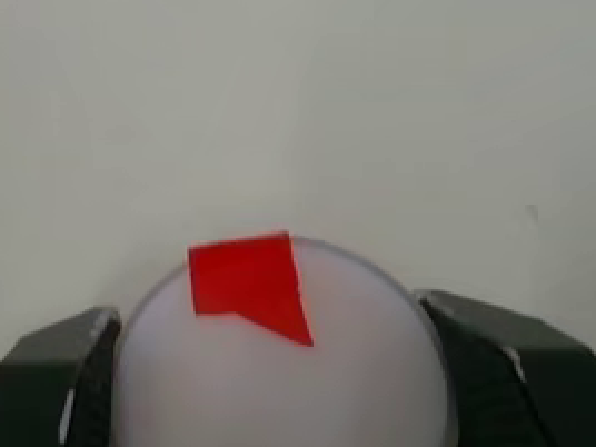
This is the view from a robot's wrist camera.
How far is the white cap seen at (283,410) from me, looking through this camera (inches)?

3.1 inches

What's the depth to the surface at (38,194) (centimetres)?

12.3 centimetres

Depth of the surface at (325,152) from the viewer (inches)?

5.2 inches

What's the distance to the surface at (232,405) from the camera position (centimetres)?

8.0 centimetres

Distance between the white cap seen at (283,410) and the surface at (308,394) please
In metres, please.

0.003 metres

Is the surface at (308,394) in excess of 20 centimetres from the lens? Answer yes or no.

No

